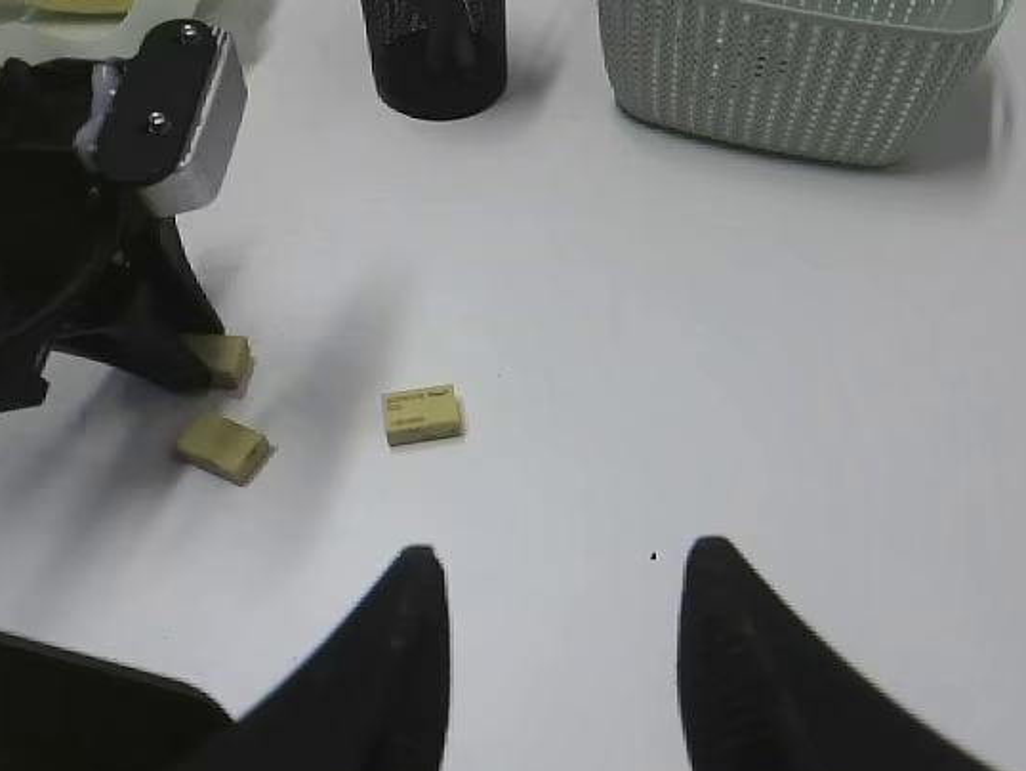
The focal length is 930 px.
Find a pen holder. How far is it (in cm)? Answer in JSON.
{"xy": [435, 48], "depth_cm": 48.5}
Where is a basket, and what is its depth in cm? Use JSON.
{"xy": [834, 81], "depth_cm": 45.7}
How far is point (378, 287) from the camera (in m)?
0.441
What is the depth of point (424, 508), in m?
0.375
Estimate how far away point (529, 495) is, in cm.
38.0
